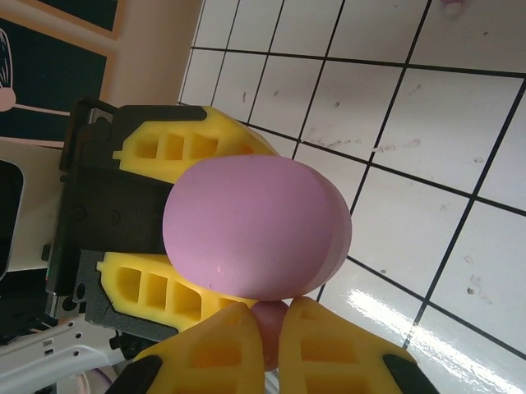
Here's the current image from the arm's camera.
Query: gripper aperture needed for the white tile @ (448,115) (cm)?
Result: Somewhere near 9.4 cm.
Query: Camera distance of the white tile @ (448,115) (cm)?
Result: I'd say 28.5 cm.
